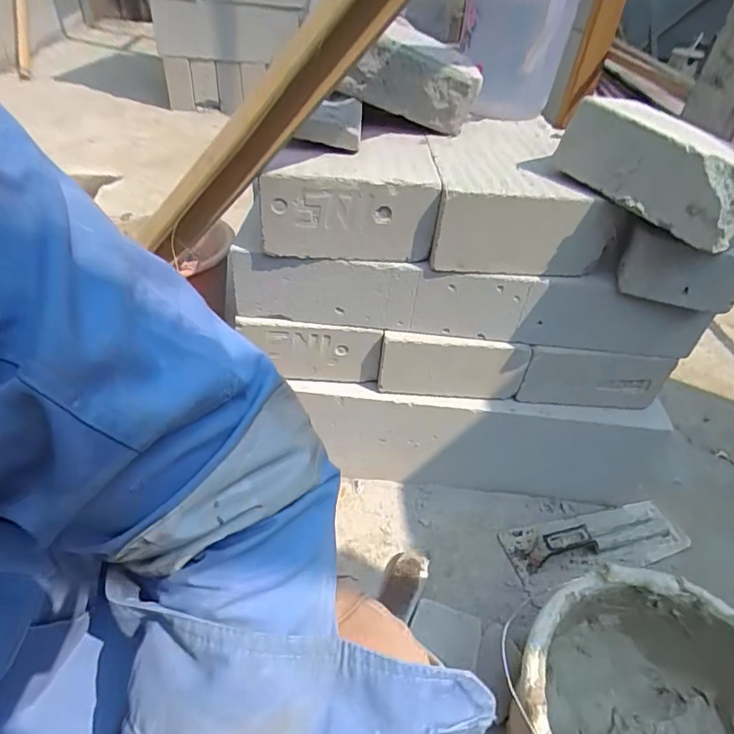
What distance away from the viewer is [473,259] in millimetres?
582

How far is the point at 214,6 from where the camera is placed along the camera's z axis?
1.458m

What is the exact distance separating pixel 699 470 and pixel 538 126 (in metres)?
0.654

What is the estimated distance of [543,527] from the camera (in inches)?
31.42

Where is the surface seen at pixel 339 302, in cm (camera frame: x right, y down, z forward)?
(-3.4, -8.0, 62.8)

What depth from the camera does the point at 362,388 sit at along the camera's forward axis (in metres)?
0.719

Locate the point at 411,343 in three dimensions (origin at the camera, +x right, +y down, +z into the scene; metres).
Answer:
(0.059, -0.030, 0.667)

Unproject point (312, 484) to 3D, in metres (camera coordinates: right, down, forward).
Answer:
(-0.026, 0.057, 0.244)

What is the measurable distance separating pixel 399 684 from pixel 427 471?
64.3 cm

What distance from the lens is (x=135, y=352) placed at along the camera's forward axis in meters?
0.181

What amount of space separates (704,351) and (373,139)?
1001mm

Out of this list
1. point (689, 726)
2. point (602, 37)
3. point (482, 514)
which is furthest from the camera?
point (602, 37)

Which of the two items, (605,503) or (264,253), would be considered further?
(605,503)

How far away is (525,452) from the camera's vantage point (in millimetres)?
783

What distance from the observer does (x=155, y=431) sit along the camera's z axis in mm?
182

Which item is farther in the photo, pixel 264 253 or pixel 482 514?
pixel 482 514

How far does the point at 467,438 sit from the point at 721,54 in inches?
49.71

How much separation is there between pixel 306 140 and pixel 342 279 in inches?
6.25

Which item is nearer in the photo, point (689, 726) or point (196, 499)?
point (196, 499)

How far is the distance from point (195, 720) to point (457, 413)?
22.34 inches

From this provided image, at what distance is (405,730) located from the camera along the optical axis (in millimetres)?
199

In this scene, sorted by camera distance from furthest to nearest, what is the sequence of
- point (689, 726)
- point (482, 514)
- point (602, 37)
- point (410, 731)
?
1. point (602, 37)
2. point (482, 514)
3. point (689, 726)
4. point (410, 731)

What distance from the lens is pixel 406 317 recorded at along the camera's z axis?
0.644 meters
